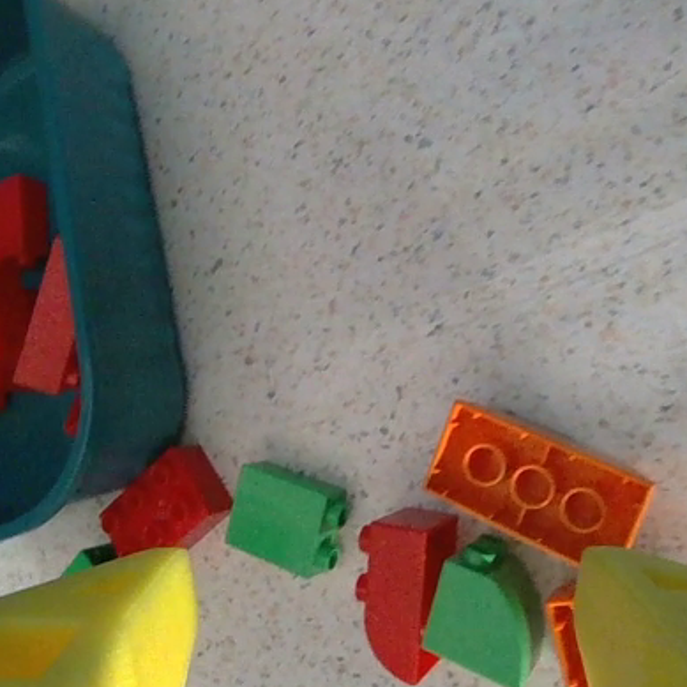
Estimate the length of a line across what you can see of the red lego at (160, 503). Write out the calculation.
Actual size ≈ 3.5 cm
Endpoints: (136, 477), (195, 541)
Size in pixels = √((195 - 136)² + (541 - 477)²) = 87 px
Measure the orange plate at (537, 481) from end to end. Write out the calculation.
Actual size ≈ 6.4 cm
Endpoints: (438, 441), (637, 534)
Size in pixels = √((637 - 438)² + (534 - 441)²) = 220 px
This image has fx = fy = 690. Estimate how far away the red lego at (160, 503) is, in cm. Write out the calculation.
Distance from the camera = focal length × actual size / size in pixels = 690 × 3.5 / 87 = 27.8 cm
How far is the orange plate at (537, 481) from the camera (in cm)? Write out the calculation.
Distance from the camera = focal length × actual size / size in pixels = 690 × 6.4 / 220 = 20.1 cm
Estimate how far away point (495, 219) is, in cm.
24.5
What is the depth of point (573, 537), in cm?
20.6
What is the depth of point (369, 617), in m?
0.218
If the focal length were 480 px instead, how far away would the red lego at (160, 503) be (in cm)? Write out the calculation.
Distance from the camera = focal length × actual size / size in pixels = 480 × 3.5 / 87 = 19.3 cm
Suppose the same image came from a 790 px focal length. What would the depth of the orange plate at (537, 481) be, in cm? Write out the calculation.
Distance from the camera = focal length × actual size / size in pixels = 790 × 6.4 / 220 = 23.0 cm
